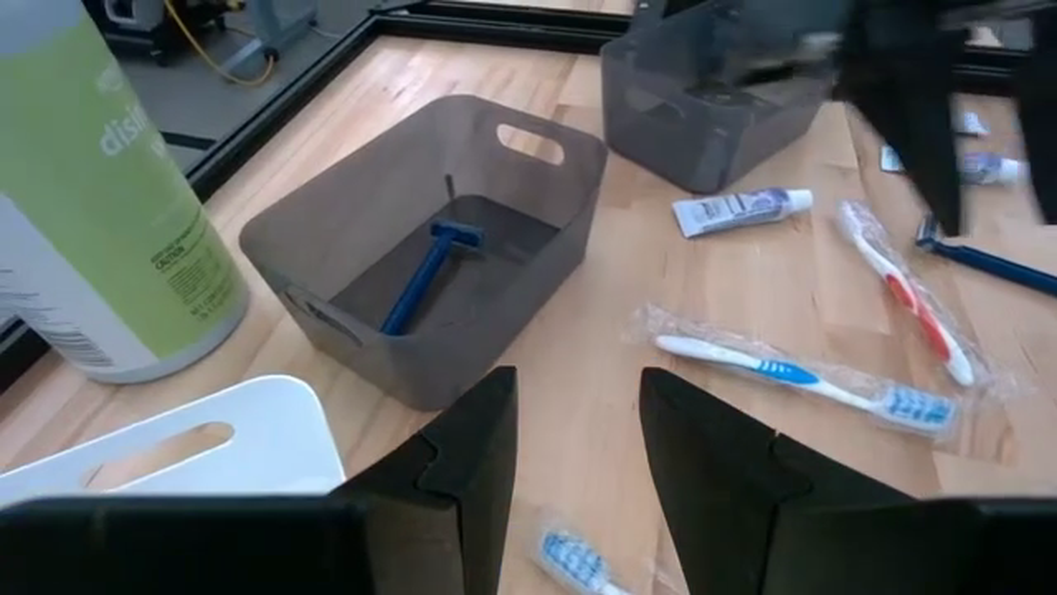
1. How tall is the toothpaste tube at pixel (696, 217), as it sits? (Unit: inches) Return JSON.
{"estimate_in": 0.8}
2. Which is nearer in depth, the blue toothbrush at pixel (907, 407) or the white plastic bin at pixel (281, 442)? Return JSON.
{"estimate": "white plastic bin"}
